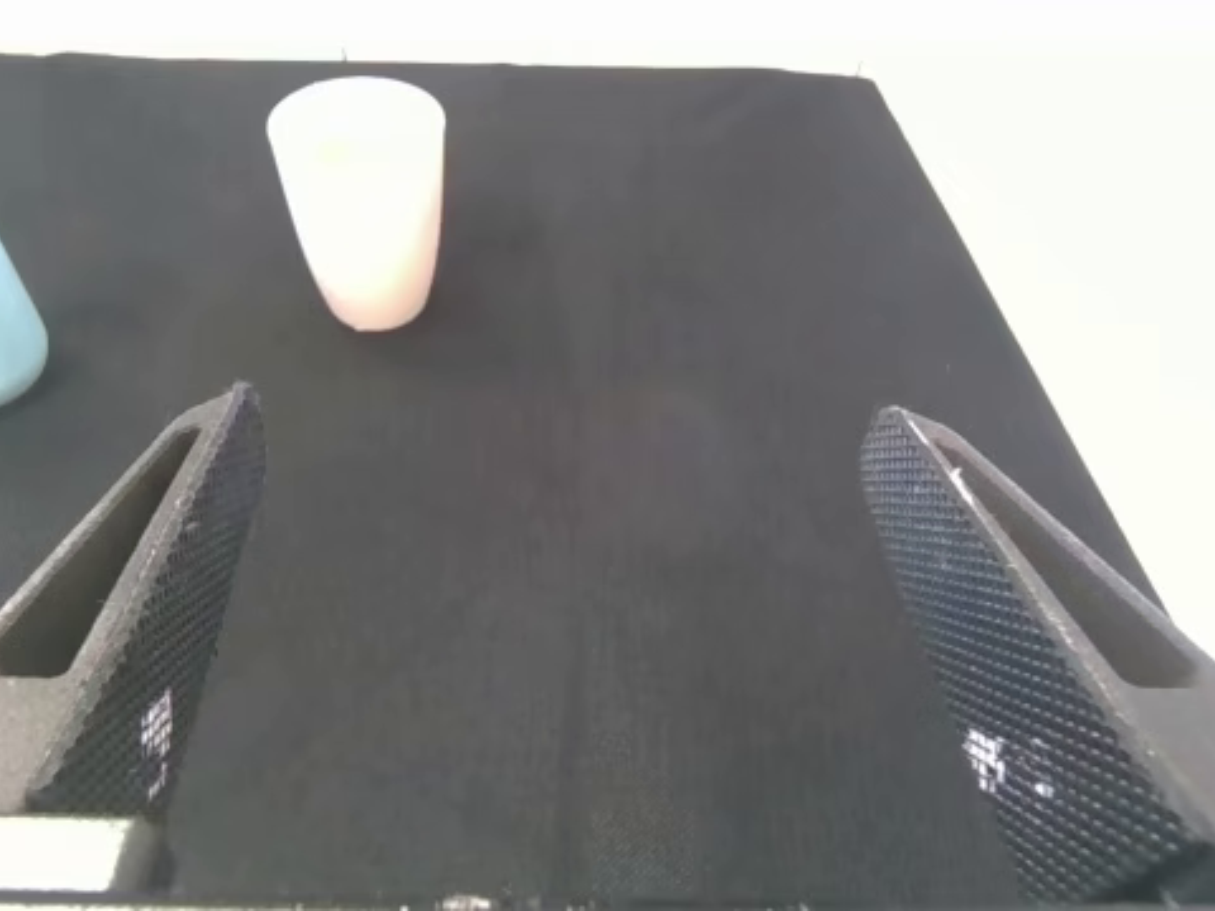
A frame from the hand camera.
1. Imagine wiping the image blank with a sideways stroke beginning at the right border. Does the cream-beige cup vanish ahead of the centre point?
no
2. Suppose another picture is butted against this photo's left edge. Is the cream-beige cup nearer that shared border than the opposite edge?
yes
